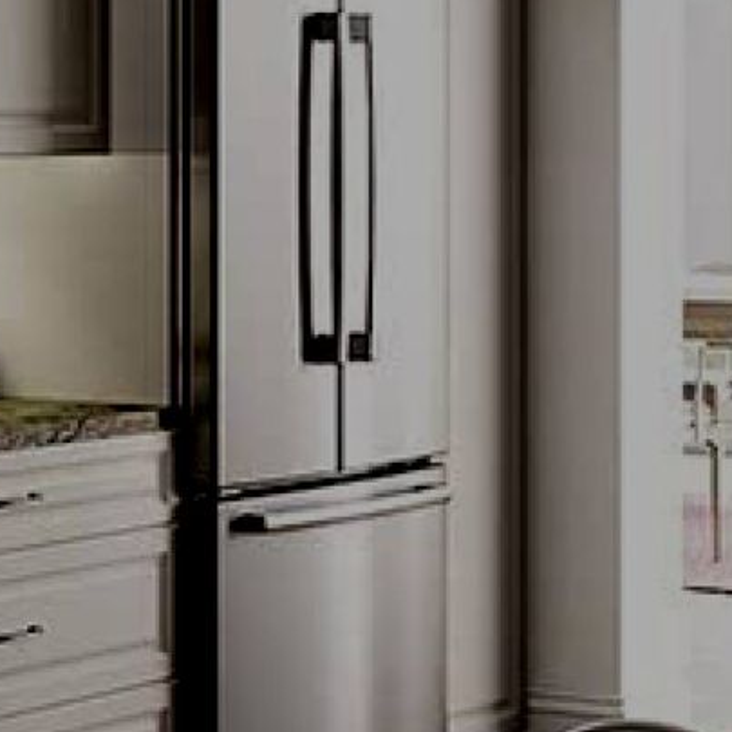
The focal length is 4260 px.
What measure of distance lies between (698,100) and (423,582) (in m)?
8.07

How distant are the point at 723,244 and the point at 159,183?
29.1 ft

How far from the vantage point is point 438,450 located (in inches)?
336

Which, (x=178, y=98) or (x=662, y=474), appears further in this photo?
(x=662, y=474)

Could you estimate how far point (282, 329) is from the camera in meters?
7.86

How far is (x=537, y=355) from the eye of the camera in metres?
9.07

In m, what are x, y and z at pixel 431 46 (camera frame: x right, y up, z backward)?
(0.13, 0.63, -8.40)

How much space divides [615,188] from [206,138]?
1520mm

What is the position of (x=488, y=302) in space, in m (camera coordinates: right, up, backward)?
(0.26, 0.13, -8.90)

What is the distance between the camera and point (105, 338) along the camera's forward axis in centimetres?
775

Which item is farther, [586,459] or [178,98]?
[586,459]

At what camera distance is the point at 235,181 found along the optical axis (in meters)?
7.69

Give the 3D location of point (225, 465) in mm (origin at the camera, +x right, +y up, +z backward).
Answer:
(-255, -180, -7700)

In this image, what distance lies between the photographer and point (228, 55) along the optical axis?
7652mm

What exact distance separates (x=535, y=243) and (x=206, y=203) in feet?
5.08

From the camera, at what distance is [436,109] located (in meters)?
8.44

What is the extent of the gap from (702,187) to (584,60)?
24.4 ft

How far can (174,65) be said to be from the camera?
7.63m

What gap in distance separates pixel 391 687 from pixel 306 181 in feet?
3.50

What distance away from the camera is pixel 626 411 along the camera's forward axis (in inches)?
354
